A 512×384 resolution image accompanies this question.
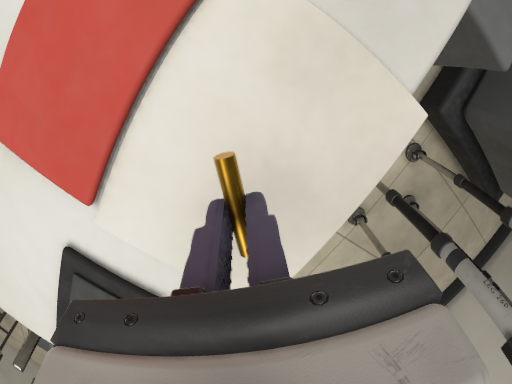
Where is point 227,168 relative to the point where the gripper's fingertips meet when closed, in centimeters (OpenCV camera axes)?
(-0.4, -2.3, -2.4)

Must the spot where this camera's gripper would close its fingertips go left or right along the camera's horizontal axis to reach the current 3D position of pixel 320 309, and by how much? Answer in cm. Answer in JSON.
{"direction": "right", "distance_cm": 2.5}

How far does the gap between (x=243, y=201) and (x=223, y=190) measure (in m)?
0.01

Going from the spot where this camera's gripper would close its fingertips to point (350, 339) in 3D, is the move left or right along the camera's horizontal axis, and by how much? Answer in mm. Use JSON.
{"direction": "right", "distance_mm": 30}

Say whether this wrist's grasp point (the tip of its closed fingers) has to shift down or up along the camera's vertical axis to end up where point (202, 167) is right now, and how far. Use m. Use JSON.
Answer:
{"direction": "up", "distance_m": 0.037}

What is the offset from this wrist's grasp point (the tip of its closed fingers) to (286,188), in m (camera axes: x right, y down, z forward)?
(0.045, -0.015, 0.132)

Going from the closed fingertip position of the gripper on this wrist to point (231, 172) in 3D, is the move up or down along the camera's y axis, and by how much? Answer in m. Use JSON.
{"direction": "up", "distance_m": 0.021}

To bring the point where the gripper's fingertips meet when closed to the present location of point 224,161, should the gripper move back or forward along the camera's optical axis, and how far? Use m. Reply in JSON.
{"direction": "back", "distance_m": 0.025}

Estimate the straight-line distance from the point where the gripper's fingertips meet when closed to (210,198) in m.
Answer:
0.14

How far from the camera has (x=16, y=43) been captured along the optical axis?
167 millimetres

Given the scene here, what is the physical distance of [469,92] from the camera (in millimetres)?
756

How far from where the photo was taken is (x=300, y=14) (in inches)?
8.03

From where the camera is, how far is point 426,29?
20.8cm

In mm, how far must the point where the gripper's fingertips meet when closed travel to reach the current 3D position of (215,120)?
130

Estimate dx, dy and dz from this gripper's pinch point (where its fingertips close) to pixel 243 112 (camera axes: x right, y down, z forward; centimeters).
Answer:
(-0.2, -9.1, 9.3)

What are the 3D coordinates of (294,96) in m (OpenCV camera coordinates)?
(0.039, -0.096, 0.241)

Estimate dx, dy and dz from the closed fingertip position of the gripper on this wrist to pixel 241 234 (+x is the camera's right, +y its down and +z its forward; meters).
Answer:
(0.002, 0.014, -0.006)

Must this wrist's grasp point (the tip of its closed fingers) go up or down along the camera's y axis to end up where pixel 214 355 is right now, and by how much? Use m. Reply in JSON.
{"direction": "down", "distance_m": 0.026}

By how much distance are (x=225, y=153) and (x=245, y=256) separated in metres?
0.06
